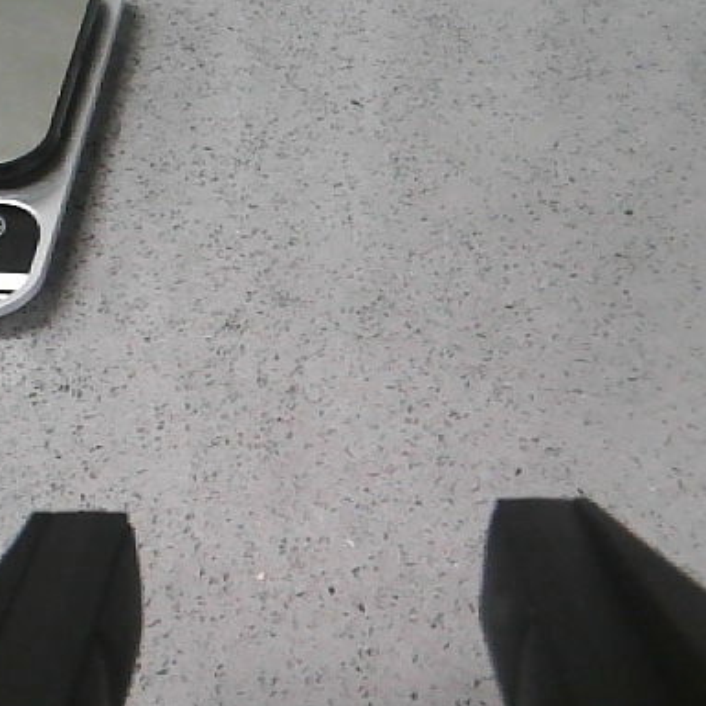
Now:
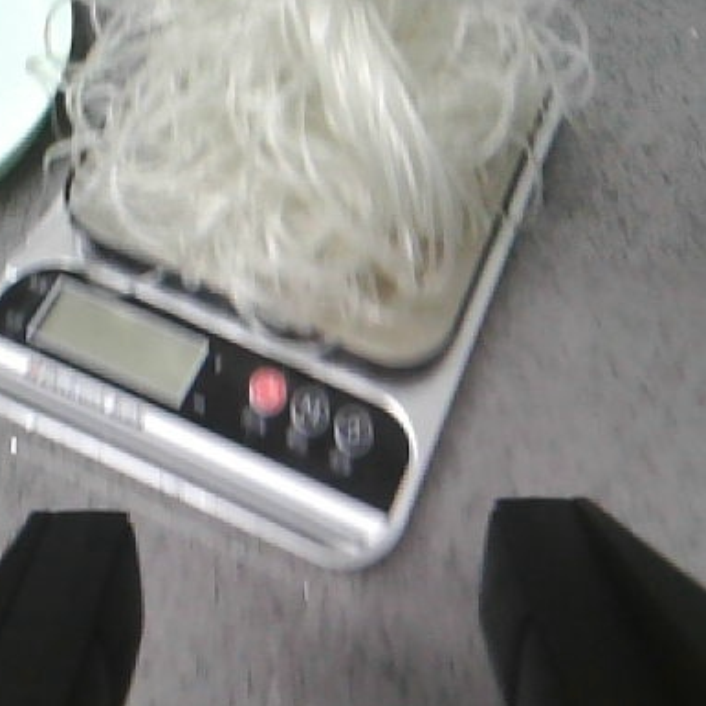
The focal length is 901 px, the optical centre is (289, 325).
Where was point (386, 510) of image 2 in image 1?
[26, 272]
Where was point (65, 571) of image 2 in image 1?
on the gripper
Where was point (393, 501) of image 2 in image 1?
[31, 265]
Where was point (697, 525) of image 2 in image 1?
[293, 233]
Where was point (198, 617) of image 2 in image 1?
out of view
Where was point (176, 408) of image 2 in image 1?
out of view
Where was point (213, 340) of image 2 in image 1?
out of view
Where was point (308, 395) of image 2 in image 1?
out of view
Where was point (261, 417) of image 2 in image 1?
out of view
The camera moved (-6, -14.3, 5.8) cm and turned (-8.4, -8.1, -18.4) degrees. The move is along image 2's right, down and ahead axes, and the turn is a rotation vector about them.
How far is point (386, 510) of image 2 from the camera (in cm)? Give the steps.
In image 1: (26, 272)
Lens distortion: small
Corrected for the turn = (26, 272) rotated by (8.4, 8.1, 18.4) degrees = (204, 82)
Disparity in y = 82 − 510 = -428 px
Pixels from centre = 82 − 325 = -243 px
Depth = (focal length × move down − pixels from centre × move ahead) ÷ disparity = (901 × (-14.3) − (-243) × 5.8) ÷ (-428) = (-12884.3 − (-1409.4)) ÷ (-428) = -11474.9 ÷ (-428) = 26.8 cm
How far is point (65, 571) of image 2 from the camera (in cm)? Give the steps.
In image 1: it moves with the camera, so can't triangulate
Depth by eye ≈ 11.0 cm
